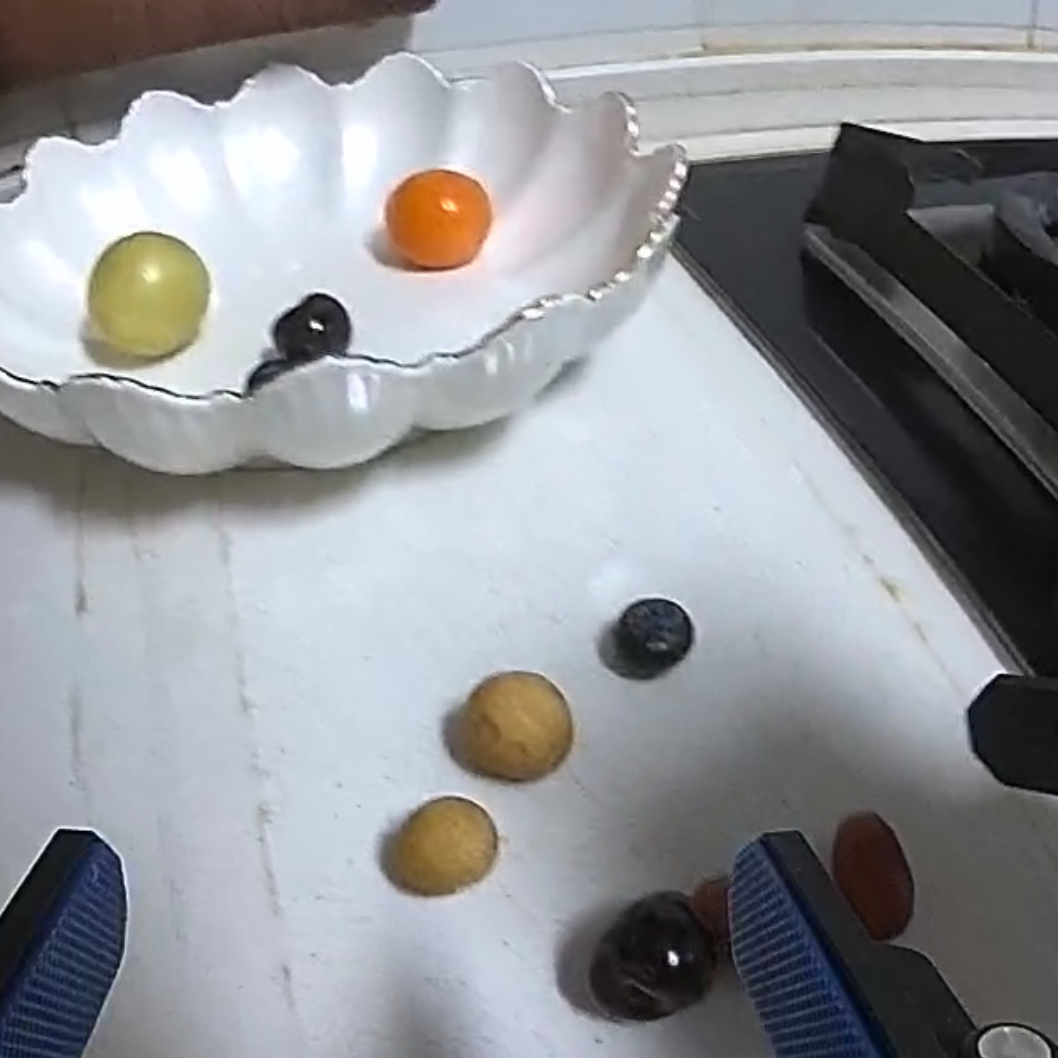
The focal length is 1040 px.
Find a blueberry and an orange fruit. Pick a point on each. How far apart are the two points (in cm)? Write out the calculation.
Blueberry: at (646, 635), depth ≈ 26.4 cm
Orange fruit: at (442, 221), depth ≈ 39.7 cm
Gap across the image ≈ 16.5 cm
Depth gap = 39.7 - 26.4 = 13.3 cm
Straight-line distance = √(gap across the image² + depth gap²) = √(16.5² + 13.3²) = 21.2 cm
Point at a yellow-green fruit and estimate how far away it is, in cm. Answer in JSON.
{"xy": [145, 293], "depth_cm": 35.2}
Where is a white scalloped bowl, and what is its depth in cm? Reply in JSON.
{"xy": [605, 288], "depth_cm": 29.7}
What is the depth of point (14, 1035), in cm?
8.2
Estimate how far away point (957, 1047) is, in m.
0.07
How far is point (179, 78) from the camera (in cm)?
45.4
